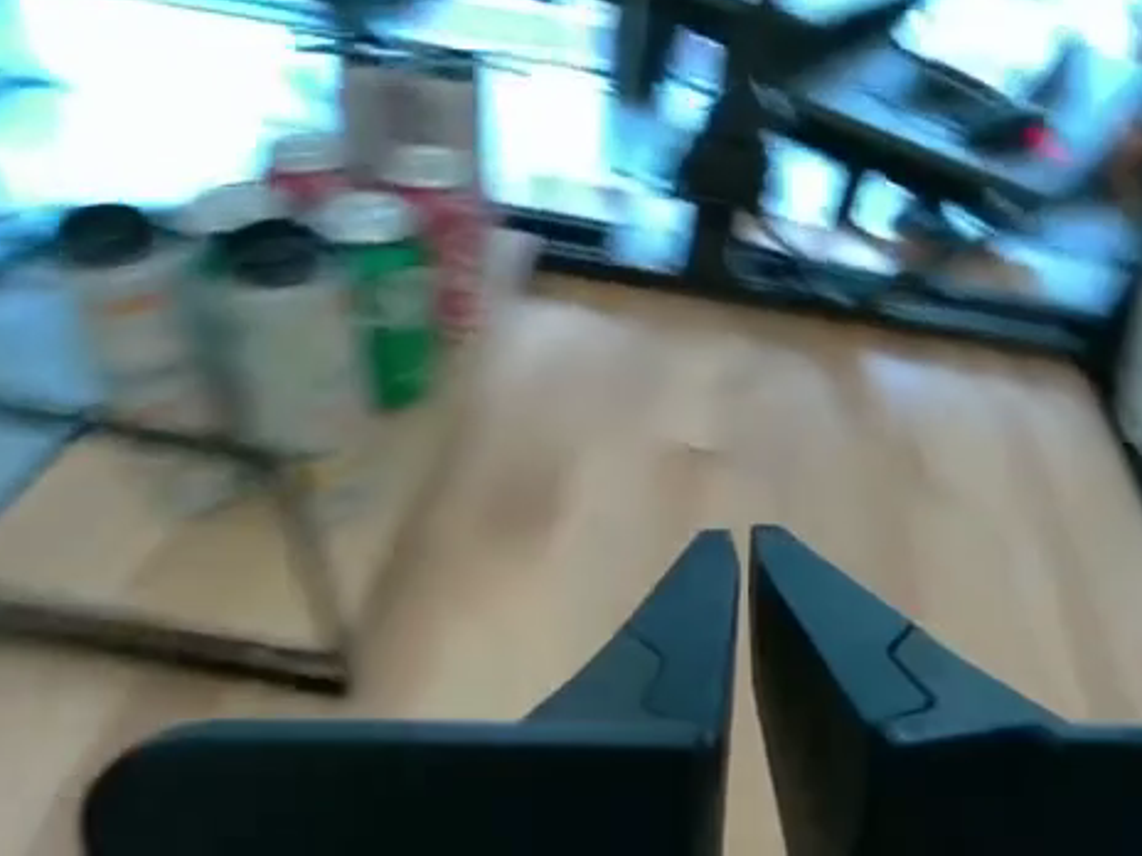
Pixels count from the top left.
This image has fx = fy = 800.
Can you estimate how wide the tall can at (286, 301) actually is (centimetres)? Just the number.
5.5
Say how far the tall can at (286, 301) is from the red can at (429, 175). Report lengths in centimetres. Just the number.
17.2
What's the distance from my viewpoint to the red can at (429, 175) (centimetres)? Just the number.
47.3
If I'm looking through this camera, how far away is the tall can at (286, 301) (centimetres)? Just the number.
33.2
